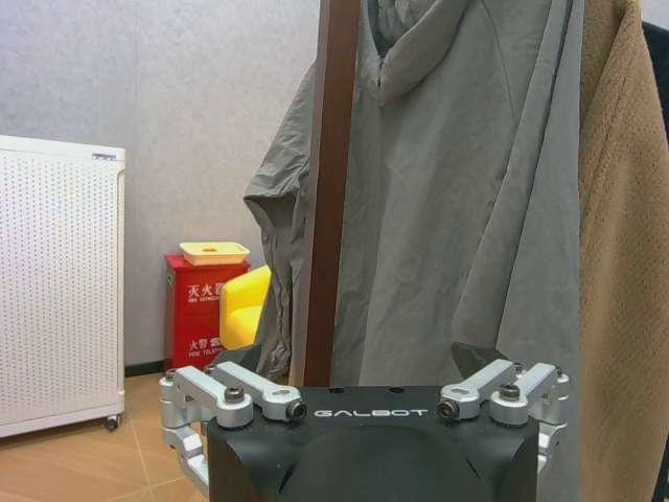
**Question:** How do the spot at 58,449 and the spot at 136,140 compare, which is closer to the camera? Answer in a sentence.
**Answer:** That's the spot at 58,449.

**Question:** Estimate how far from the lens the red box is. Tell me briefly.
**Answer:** 1.73 m from the camera.

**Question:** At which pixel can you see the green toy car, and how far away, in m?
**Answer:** I can't spot any green toy car.

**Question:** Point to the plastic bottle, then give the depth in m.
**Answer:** I can't spot any plastic bottle.

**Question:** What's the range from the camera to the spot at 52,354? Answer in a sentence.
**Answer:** I'd estimate 1.37 m.

